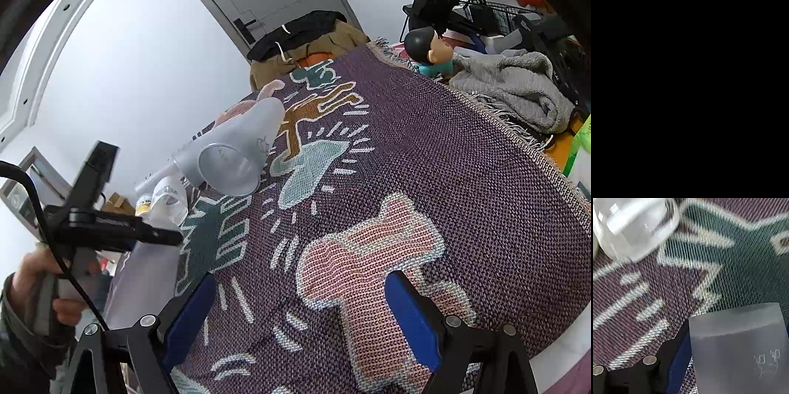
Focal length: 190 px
Which one is less deep in the scene, the patterned blanket near (739, 261) or the white label near (626, 205)? Answer: the white label
What's the depth to pixel (759, 259)? No need to be exact. Answer: 16 centimeters
camera to pixel (774, 268) distance pls
No need to be exact. Answer: 16 centimeters
